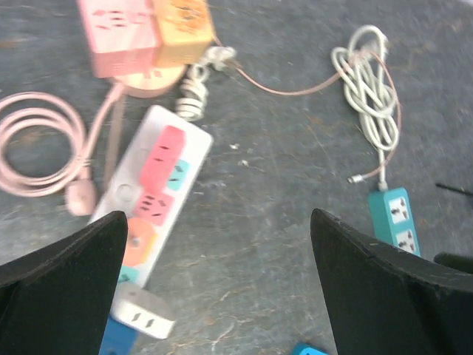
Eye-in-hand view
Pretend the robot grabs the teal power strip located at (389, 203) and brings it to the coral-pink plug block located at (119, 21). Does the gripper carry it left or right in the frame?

left

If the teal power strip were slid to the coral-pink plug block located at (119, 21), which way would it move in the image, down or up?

up

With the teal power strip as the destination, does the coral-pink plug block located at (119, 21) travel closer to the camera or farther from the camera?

farther

